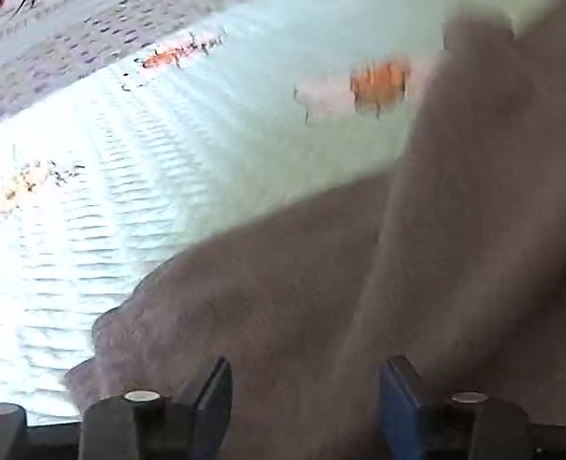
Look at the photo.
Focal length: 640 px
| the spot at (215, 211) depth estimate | 42.2cm |
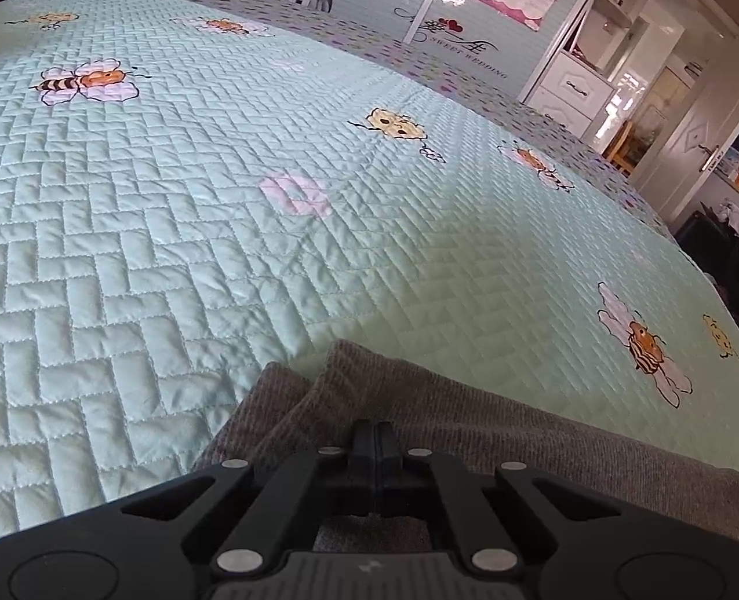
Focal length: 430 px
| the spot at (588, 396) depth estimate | 25.0cm |
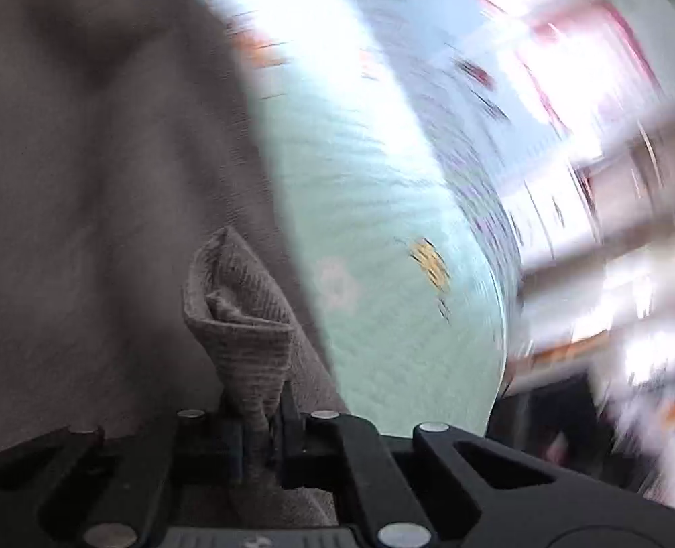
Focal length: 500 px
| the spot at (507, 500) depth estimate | 6.5cm |
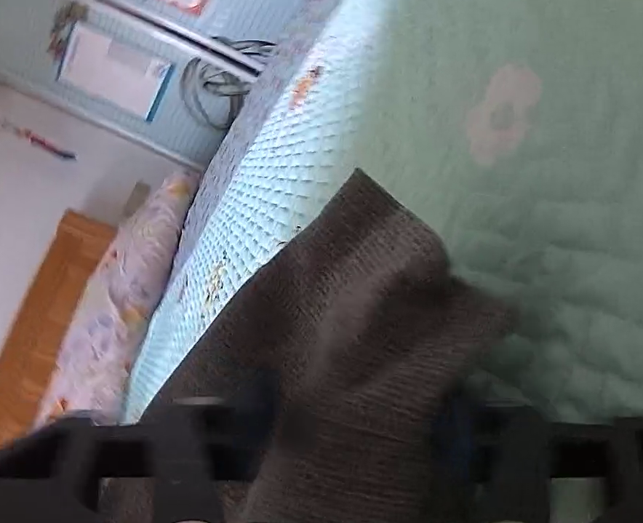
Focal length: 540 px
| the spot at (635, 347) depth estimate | 11.7cm |
